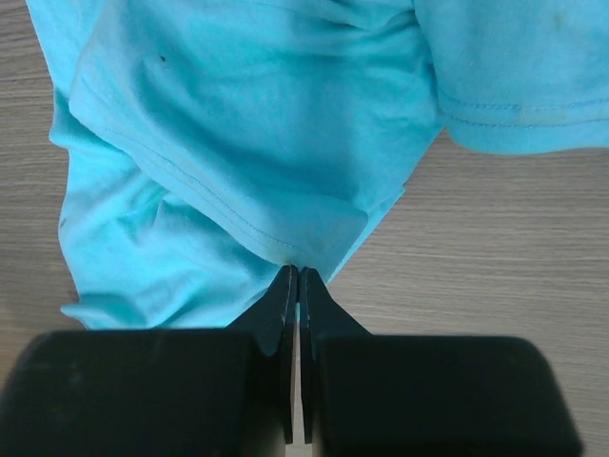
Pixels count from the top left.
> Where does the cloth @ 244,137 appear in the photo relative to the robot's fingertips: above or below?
above
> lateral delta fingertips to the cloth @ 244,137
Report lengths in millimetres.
26 to the left
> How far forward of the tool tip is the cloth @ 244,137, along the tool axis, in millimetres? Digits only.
60
